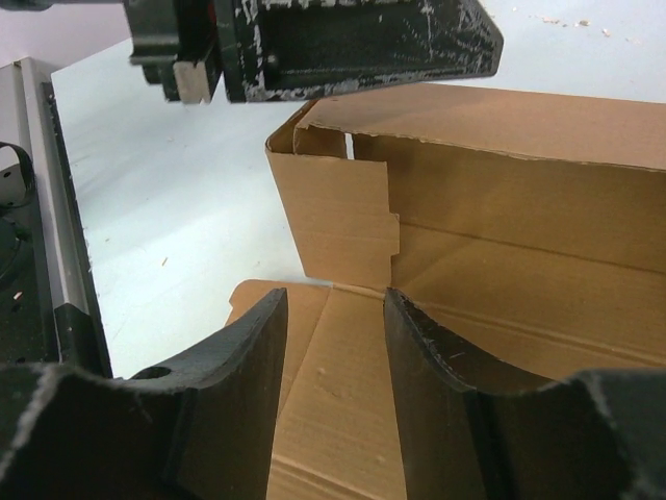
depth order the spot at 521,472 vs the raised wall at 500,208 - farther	raised wall at 500,208
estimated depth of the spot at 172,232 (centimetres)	27.5
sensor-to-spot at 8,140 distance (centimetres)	37.0
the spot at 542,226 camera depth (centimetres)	20.7
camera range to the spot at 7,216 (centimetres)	29.9
